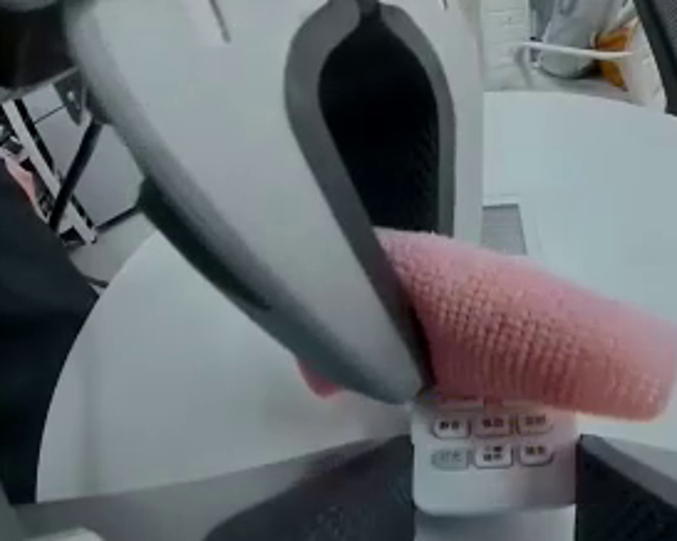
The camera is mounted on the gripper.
Straight-line distance, the spot at column 236, row 433 to the cloth located at column 529, row 328 in millimetres? Number only. Answer: 131
Estimate, in the real 3D scene, the distance from the spot at column 526, row 112 to the spot at column 207, row 413. (Unit: millimetres) Number only. Answer: 316
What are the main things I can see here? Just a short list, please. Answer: Gripper, pink cloth, white table, white device with buttons
How far off is the spot at column 526, row 112 from whoever took this picture in millimetres? Number only. Answer: 282
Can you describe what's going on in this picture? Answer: A gripper with grey and white fingers is holding a folded, textured pink cloth above a round white table. Below the cloth is a white remote-like device with labelled buttons. The background is cluttered, with a dark shape at the left and a white and orange item at the upper right.
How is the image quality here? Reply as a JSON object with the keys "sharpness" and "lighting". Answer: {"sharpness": "somewhat soft and blurry", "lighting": "fairly even, with muted colours"}
Compute the norm of the vector from the spot at column 487, row 33 to the spot at column 360, row 311. (Unit: millimetres) Number only. Answer: 2798
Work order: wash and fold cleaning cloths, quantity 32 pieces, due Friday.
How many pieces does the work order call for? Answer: 32 pieces
